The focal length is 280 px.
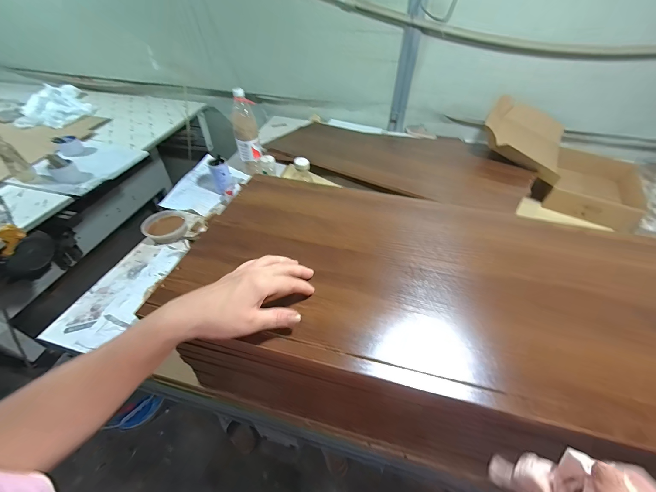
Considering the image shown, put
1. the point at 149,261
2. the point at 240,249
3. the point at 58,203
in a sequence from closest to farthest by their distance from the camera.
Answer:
the point at 240,249 < the point at 149,261 < the point at 58,203

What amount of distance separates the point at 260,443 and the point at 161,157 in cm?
168.2

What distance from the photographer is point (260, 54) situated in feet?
5.019

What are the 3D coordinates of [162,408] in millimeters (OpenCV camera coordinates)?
(-724, 708, 1222)

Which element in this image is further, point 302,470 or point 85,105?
point 85,105

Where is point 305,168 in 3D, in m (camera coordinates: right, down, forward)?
(-0.065, -0.222, 0.803)

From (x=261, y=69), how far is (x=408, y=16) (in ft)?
2.790

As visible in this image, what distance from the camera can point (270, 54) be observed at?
1.527m

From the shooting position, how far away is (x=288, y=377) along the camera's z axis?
0.446 metres

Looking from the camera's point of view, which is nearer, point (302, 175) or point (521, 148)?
point (302, 175)

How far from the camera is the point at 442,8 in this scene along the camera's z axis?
1.067 m

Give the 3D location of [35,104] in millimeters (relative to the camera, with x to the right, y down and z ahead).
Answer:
(-1527, -738, 1458)

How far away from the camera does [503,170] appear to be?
96.2 centimetres

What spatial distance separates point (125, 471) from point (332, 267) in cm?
137.1

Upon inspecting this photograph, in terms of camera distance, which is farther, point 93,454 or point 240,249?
point 93,454

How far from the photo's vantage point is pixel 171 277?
0.393 m

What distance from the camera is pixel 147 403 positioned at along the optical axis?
1.193m

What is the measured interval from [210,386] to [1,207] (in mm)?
988

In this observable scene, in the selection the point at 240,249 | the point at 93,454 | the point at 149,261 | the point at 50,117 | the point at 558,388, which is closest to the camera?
the point at 558,388

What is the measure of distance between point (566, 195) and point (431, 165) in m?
0.465

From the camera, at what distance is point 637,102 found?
131.4 centimetres

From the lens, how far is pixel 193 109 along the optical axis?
1546 mm

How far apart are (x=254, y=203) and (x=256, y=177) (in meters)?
0.104
